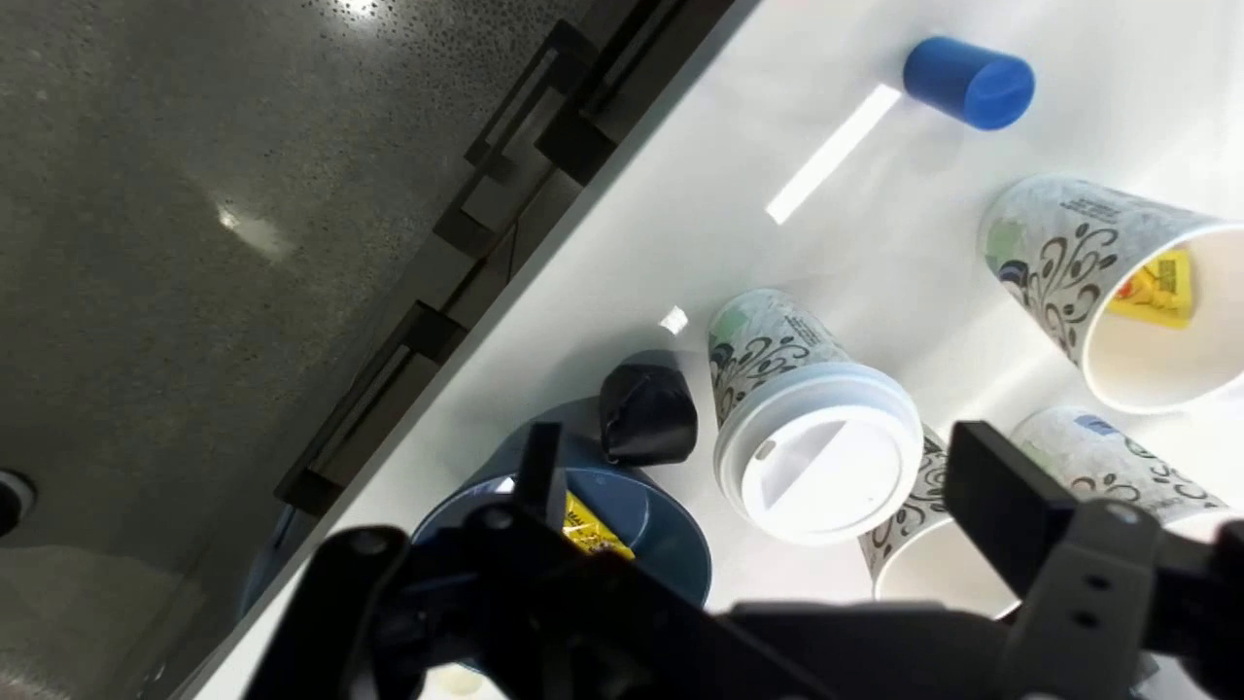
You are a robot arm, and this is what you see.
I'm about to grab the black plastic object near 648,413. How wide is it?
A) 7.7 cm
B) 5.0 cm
B

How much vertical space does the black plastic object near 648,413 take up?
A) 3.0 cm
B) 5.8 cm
B

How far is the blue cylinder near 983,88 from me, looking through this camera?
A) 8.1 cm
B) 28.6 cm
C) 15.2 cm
B

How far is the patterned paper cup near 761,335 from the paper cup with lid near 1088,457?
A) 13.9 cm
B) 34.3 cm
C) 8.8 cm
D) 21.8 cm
D

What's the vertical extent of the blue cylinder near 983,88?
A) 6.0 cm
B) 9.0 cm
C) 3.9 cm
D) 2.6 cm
A

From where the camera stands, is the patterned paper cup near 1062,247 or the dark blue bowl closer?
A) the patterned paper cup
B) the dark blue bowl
A

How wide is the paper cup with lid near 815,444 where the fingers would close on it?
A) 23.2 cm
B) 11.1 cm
B

